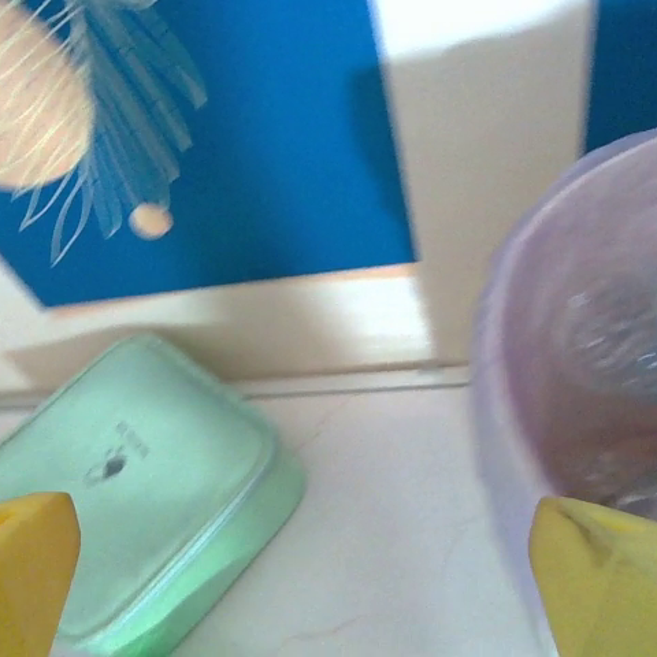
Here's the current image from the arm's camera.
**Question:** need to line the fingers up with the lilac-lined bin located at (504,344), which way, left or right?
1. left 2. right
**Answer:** 2

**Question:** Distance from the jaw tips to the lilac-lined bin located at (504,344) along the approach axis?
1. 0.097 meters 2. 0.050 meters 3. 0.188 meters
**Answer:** 1

